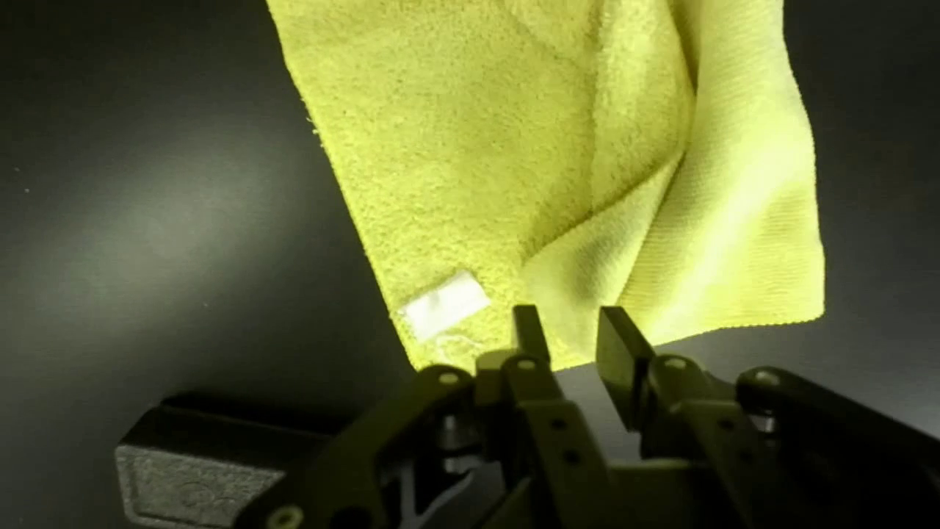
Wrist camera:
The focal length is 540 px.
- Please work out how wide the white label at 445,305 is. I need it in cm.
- ~1.8 centimeters
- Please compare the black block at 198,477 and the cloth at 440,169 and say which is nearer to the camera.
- the cloth
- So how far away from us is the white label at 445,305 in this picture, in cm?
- ~21.8 centimeters
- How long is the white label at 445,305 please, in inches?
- ~1.3 inches
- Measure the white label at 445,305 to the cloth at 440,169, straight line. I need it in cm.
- ~5.4 centimeters
